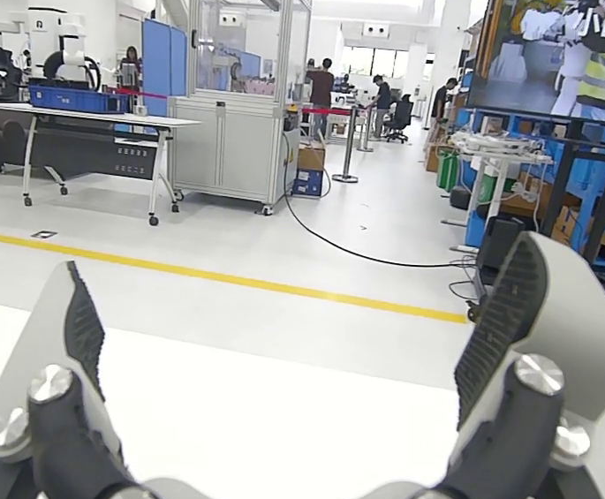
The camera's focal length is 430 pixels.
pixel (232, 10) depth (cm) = 349
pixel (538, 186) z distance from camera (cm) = 323
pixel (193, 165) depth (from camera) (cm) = 373
